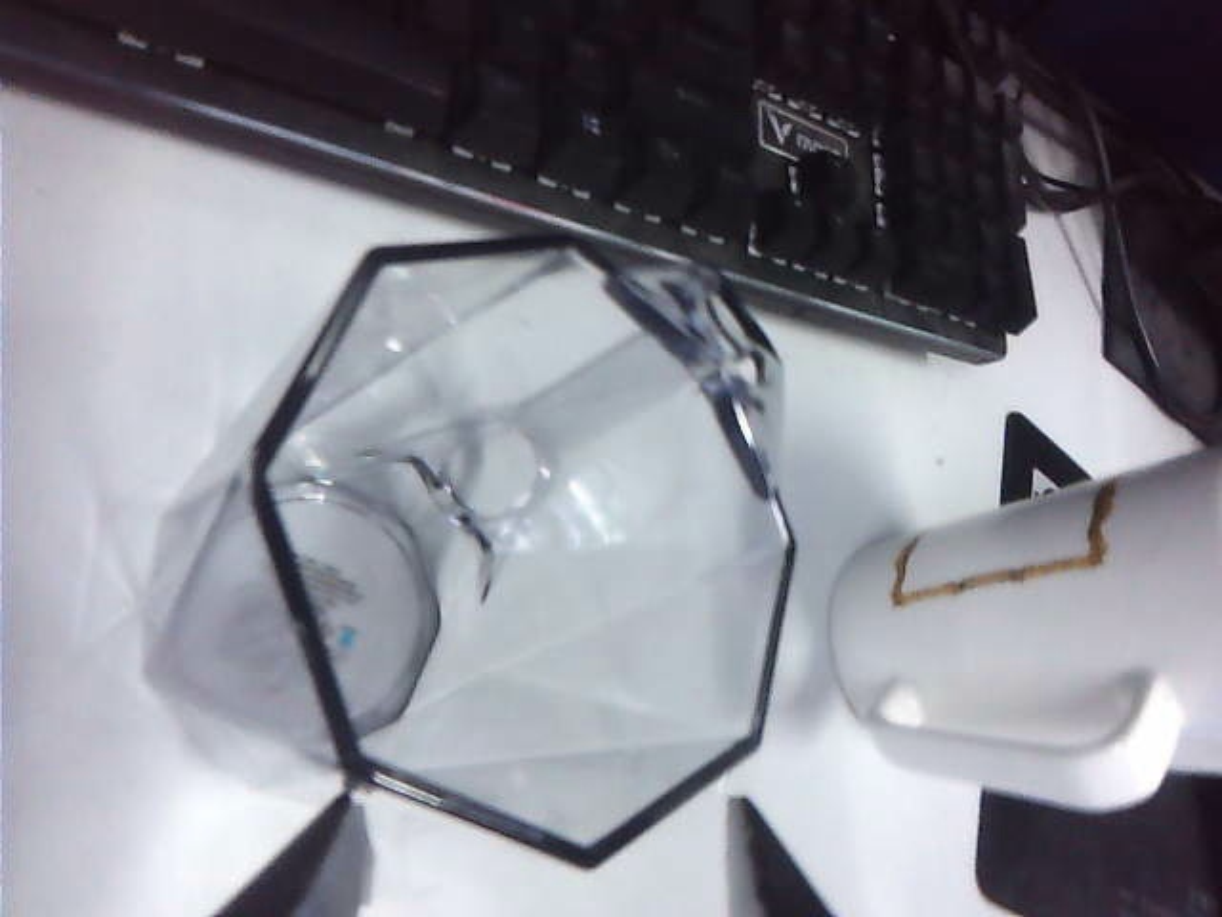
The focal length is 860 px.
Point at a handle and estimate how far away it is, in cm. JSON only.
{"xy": [1110, 772], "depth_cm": 19.0}
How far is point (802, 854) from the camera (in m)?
0.257
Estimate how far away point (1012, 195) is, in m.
0.339
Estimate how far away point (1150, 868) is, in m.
0.369
